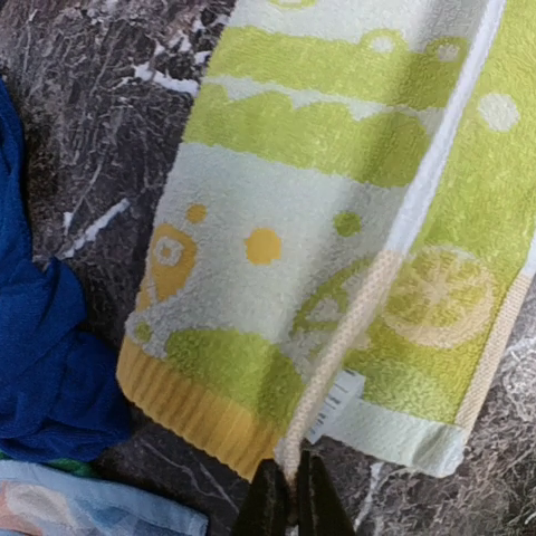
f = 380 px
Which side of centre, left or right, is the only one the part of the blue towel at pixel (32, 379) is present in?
left
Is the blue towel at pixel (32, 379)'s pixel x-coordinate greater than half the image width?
no
